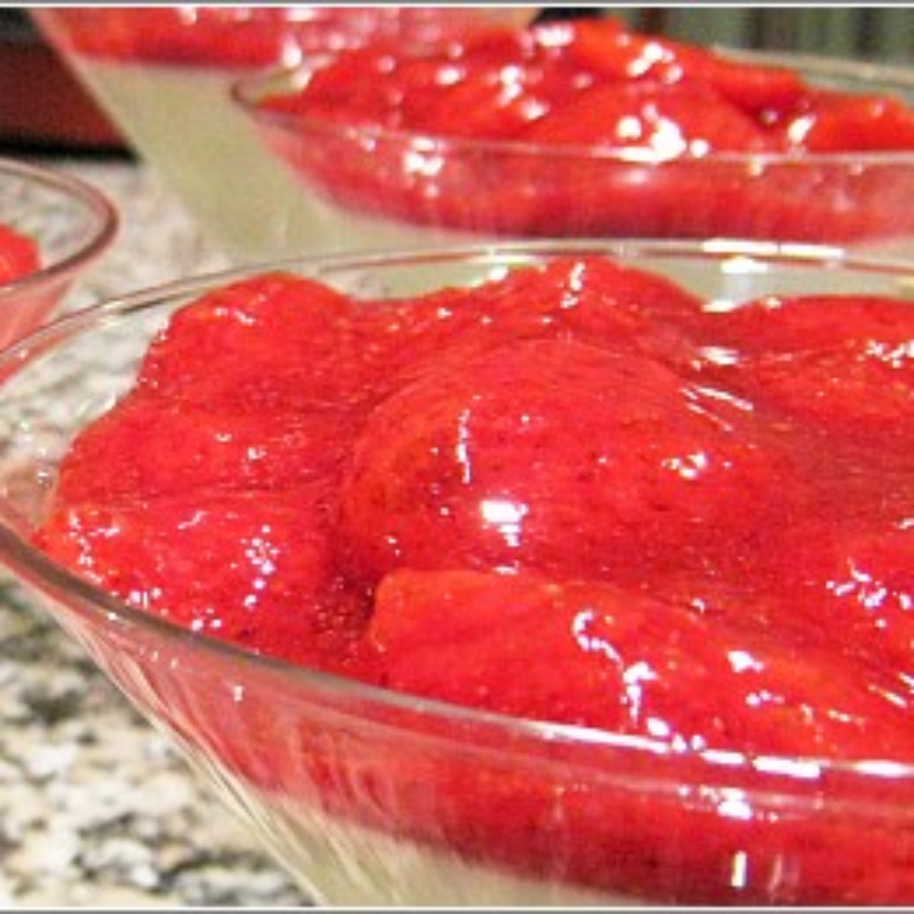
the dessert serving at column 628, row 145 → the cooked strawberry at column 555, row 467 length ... 16.5 cm
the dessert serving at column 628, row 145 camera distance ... 41.2 cm
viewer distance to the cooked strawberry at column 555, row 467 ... 25.6 cm
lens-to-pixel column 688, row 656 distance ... 23.1 cm
